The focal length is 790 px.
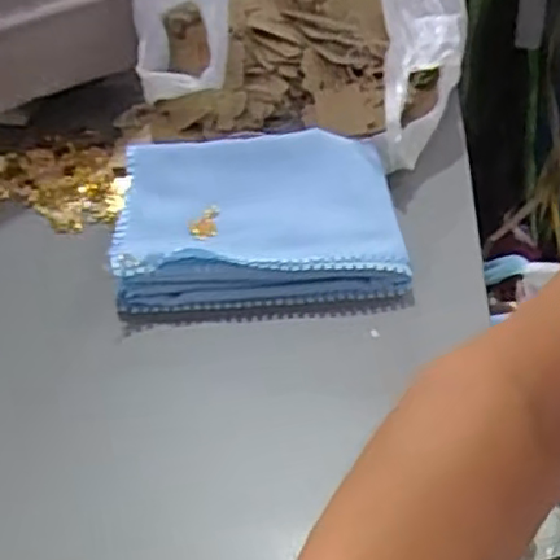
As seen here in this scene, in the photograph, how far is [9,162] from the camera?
689 millimetres

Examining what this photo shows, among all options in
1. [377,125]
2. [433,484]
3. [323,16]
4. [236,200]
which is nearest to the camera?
[433,484]

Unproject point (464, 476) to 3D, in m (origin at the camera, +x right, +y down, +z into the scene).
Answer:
(0.067, 0.071, 0.277)

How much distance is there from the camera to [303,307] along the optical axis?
54.0 cm

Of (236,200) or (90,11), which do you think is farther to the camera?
(90,11)

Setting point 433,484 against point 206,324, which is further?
point 206,324

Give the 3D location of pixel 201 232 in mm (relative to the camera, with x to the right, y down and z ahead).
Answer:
(-51, -28, 568)

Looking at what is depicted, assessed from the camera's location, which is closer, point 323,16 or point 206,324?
point 206,324

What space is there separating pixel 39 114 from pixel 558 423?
54.5 cm

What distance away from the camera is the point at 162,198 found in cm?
59.9

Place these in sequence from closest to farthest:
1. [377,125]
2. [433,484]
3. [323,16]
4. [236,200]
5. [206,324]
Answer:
[433,484] → [206,324] → [236,200] → [377,125] → [323,16]

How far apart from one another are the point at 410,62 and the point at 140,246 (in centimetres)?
26.8

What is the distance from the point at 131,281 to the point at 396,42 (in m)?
0.296

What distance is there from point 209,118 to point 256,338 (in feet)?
0.798

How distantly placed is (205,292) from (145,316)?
0.042 metres

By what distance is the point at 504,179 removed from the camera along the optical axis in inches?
54.57

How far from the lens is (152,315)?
53.8 cm

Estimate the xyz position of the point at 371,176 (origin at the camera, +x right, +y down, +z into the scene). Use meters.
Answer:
(0.070, -0.074, 0.616)

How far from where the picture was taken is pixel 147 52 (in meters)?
0.721

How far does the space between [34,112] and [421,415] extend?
506 mm

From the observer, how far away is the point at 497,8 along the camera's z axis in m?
1.222

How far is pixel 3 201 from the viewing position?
656mm

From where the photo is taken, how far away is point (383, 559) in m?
0.270
